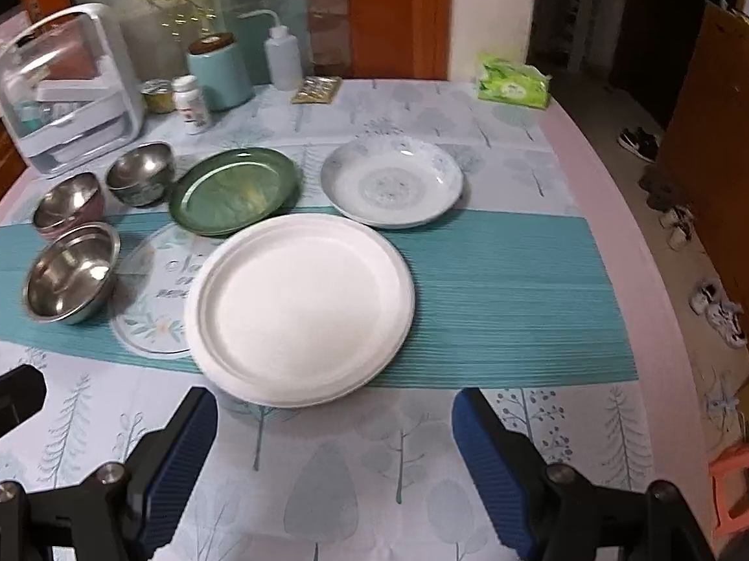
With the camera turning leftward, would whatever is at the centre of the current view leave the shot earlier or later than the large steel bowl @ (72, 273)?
Earlier.

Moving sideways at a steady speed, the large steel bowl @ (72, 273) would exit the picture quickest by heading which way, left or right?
Left.

